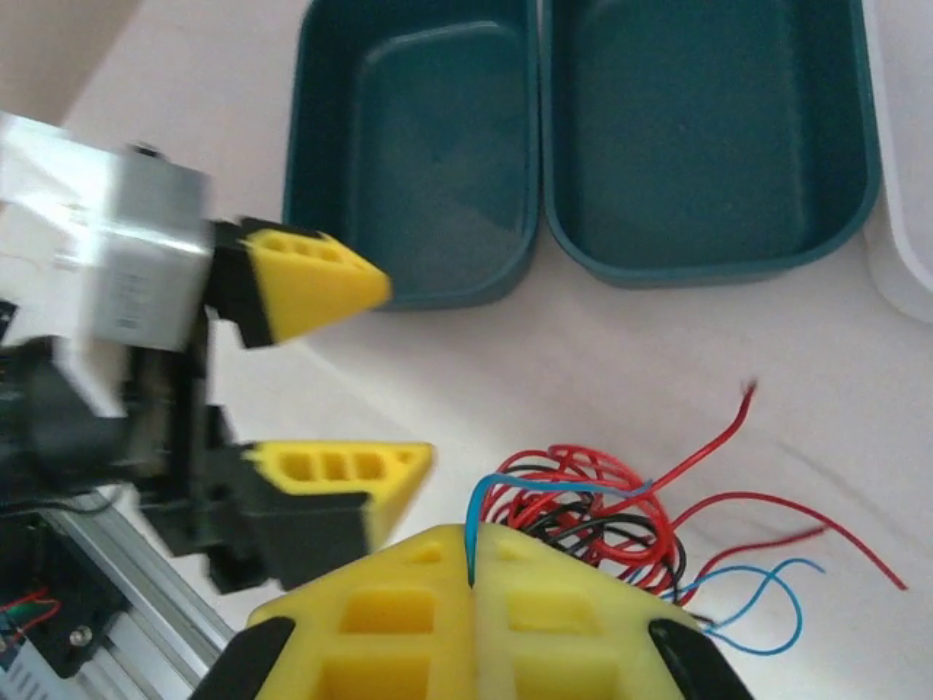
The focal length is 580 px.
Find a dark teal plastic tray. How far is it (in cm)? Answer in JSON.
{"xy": [710, 137], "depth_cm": 36.3}
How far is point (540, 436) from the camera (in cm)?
36.0
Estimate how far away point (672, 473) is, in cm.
33.4
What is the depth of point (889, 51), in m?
0.342
